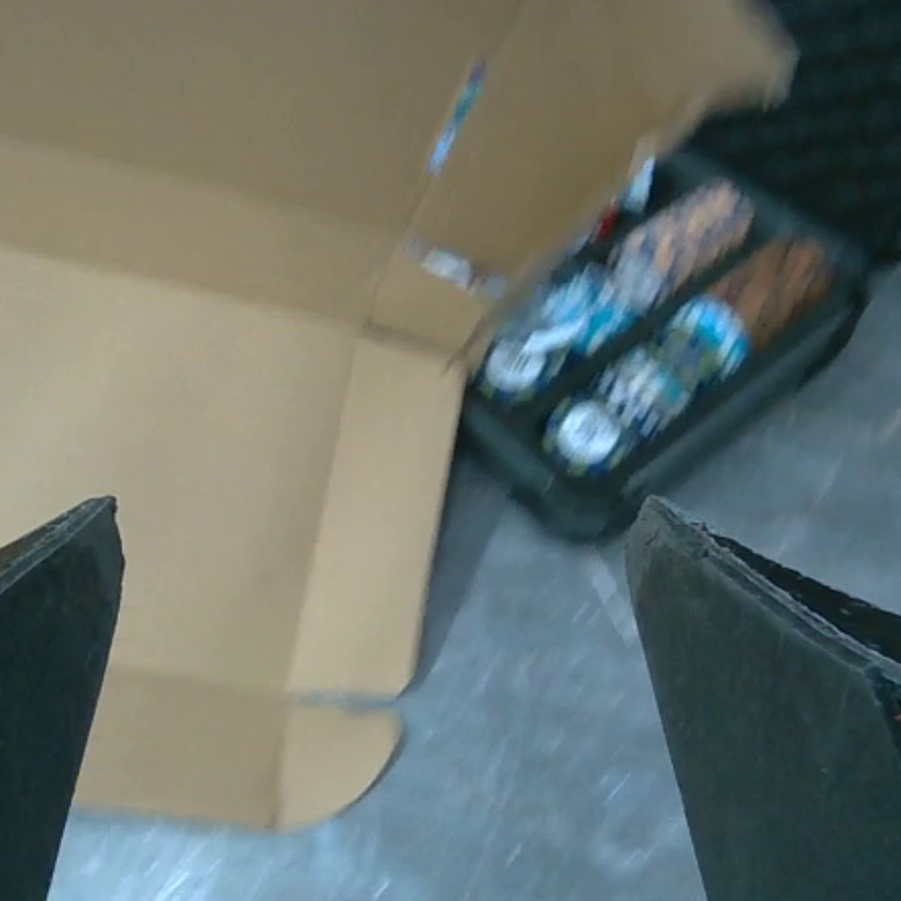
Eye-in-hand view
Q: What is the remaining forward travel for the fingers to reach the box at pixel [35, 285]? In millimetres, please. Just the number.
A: 226
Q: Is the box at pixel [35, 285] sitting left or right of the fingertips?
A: left
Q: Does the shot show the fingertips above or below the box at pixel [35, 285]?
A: below
